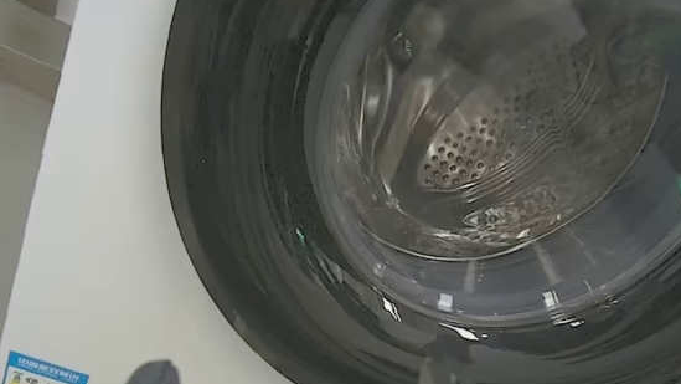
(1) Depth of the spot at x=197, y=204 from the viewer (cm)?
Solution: 40.0cm
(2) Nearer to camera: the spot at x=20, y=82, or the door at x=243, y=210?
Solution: the door at x=243, y=210
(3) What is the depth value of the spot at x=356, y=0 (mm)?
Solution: 381mm
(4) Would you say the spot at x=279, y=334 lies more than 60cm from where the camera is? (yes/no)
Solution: no
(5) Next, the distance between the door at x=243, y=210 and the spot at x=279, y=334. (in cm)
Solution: 10.4cm
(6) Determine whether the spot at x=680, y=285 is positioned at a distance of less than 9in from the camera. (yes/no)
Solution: no
